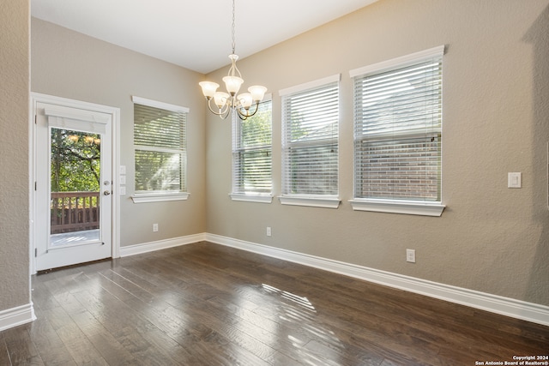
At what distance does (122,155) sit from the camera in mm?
4008

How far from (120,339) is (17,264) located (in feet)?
3.49

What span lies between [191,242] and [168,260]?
100 cm

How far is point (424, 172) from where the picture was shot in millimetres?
2740

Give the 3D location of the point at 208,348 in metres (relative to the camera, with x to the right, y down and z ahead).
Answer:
(-0.44, 1.10, 1.86)

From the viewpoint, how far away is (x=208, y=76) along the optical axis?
4.94 metres

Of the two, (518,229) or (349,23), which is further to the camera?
(349,23)

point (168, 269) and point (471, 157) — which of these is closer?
point (471, 157)

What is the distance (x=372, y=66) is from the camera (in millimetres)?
3006

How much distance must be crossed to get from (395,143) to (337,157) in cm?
68

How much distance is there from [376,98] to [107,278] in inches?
142

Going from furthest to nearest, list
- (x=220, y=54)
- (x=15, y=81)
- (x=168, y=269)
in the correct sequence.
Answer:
(x=220, y=54) → (x=168, y=269) → (x=15, y=81)

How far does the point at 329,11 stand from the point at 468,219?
261 centimetres

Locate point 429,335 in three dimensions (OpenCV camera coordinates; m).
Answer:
(1.11, 1.09, 2.00)

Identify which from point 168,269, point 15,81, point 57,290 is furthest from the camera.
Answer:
point 168,269

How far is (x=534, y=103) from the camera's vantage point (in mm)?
2178

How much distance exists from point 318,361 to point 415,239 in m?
1.62

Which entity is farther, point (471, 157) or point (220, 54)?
point (220, 54)

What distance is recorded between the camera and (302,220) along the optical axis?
367 centimetres

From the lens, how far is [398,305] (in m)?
2.47

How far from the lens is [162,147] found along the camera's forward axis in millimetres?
4488

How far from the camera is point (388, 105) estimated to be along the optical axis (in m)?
2.95

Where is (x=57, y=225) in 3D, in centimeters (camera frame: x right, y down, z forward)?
(-270, 53, 348)
